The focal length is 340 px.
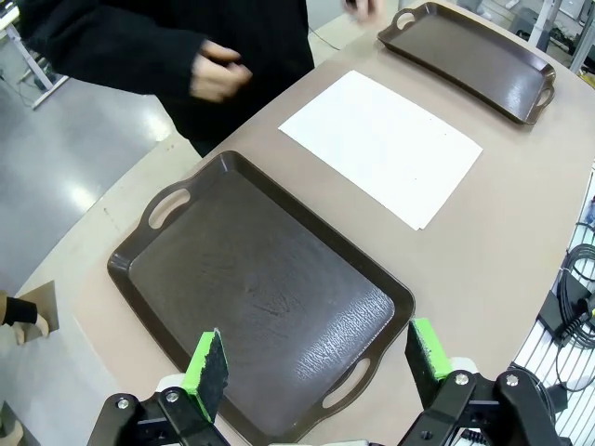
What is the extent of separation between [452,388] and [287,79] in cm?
72.1

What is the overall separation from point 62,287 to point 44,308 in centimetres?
18.8

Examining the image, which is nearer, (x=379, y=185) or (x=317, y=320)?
(x=317, y=320)

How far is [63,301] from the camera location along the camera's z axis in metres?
1.434

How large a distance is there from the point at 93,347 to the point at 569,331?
85.7 cm

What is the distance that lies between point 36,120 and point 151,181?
1.654m

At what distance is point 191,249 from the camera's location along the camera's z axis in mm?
500

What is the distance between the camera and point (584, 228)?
57.9 cm

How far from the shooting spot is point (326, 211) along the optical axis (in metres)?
0.509

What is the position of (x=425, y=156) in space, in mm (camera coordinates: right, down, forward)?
(220, -118, 533)

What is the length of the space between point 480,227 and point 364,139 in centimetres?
24.2

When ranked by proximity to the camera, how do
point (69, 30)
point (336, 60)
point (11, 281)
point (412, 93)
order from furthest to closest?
1. point (11, 281)
2. point (336, 60)
3. point (412, 93)
4. point (69, 30)

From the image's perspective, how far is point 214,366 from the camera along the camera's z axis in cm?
11.4

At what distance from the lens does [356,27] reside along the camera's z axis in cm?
201.4

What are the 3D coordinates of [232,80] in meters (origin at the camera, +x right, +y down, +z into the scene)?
(-0.090, -0.209, 0.447)

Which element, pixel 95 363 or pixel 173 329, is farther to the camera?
pixel 95 363

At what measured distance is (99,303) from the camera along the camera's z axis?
480 millimetres

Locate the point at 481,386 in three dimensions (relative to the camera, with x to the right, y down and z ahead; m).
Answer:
(0.060, 0.052, 0.088)

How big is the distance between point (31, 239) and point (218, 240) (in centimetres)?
191.4

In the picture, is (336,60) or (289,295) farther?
(336,60)

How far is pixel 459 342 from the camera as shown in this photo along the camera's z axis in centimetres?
40.7

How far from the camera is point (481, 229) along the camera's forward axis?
0.471m

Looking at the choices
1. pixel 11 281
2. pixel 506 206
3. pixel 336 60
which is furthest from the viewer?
pixel 11 281
